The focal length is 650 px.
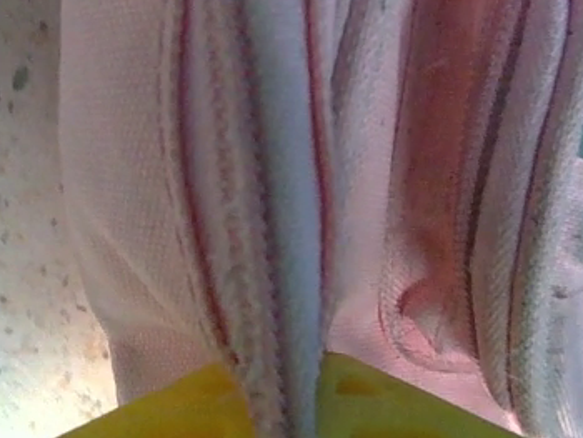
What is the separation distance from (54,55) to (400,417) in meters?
0.116

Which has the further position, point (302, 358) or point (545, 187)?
point (545, 187)

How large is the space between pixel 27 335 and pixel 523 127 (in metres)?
0.129

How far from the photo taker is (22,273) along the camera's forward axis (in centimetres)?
15.9

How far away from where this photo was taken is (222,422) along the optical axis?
0.241ft

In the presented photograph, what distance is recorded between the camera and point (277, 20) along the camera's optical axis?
0.064 m

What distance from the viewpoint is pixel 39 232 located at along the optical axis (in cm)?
15.8

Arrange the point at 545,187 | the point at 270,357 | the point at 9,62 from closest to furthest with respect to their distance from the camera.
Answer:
1. the point at 270,357
2. the point at 545,187
3. the point at 9,62

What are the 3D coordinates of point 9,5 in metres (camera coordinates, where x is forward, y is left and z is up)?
(0.137, 0.062, 0.047)

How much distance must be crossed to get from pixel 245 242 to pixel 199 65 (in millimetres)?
19

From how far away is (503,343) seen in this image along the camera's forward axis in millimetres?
112

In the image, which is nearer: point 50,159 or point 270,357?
point 270,357

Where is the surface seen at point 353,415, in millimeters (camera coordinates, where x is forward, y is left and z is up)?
(74, -7, -21)

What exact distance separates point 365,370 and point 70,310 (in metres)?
0.109

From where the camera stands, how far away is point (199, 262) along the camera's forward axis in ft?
0.235

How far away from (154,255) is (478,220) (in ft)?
0.179

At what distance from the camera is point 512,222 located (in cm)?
10.4

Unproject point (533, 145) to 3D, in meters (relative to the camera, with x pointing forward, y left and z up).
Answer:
(0.100, -0.037, 0.011)

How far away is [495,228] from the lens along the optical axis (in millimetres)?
105

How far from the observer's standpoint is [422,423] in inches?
2.87

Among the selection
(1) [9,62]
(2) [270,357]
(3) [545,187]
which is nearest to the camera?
(2) [270,357]
